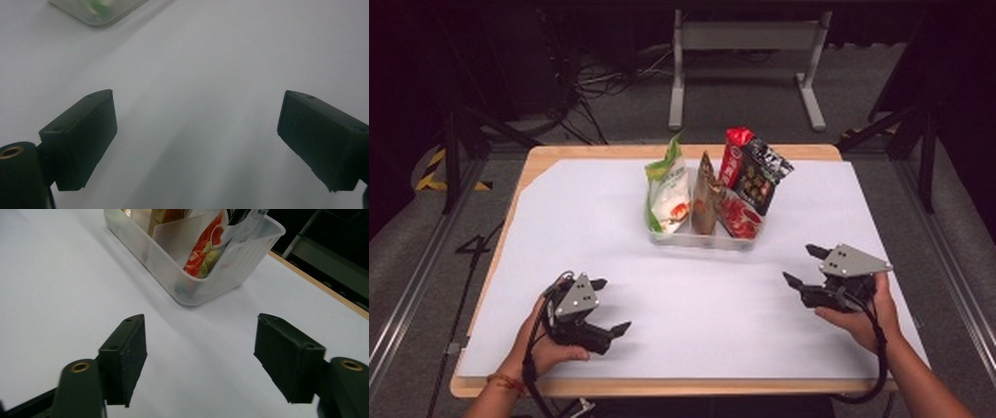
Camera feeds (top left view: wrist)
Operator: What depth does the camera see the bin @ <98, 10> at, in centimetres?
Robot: 18.9 centimetres
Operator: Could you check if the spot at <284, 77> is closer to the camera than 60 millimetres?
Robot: No
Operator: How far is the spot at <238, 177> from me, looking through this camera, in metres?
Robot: 0.114 metres
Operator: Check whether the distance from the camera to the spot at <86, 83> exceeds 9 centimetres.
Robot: Yes
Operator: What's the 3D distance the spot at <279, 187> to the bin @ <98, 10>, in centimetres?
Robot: 21.7 centimetres
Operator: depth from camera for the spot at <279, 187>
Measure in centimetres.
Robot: 11.0 centimetres
